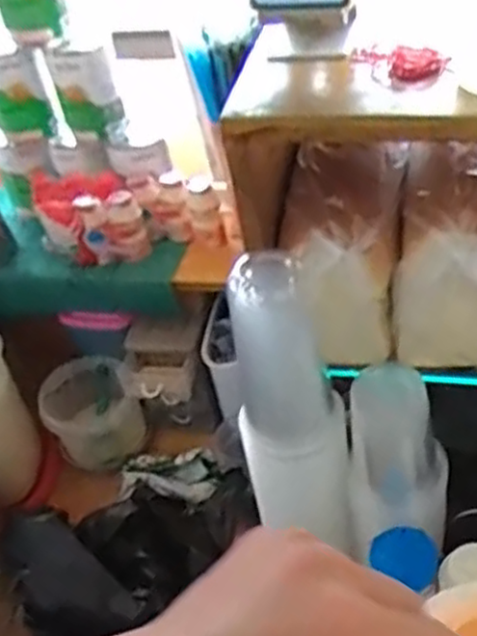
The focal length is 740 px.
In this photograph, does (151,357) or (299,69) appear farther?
(151,357)

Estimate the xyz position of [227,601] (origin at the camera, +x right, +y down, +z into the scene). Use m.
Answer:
(-0.004, 0.102, 0.255)

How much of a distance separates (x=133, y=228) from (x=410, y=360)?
37.8cm

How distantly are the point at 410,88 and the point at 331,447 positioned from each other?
11.32 inches

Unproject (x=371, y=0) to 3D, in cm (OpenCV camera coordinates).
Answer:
(9.8, -22.2, 56.2)

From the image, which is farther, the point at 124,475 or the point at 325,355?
the point at 124,475

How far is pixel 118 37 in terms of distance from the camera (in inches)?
33.93

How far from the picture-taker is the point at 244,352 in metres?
0.57

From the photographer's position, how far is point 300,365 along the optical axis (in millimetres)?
580

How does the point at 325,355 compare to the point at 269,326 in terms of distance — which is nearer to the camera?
the point at 269,326

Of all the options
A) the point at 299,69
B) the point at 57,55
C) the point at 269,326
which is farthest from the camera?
the point at 57,55

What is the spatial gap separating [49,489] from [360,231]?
0.59m

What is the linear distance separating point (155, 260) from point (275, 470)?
15.03 inches

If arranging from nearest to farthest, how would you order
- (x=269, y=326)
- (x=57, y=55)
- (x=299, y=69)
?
(x=269, y=326) → (x=299, y=69) → (x=57, y=55)

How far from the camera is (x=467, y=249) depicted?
55.7 centimetres

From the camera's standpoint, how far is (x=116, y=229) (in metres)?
0.87

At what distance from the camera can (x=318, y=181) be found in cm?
59.6

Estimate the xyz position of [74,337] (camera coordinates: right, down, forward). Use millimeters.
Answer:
(-194, 31, 940)

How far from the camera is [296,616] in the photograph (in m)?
0.23

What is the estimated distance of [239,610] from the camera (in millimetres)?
246

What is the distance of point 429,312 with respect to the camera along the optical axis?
60.0cm

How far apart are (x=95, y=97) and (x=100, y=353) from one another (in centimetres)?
28.9

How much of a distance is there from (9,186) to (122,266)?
0.18 m
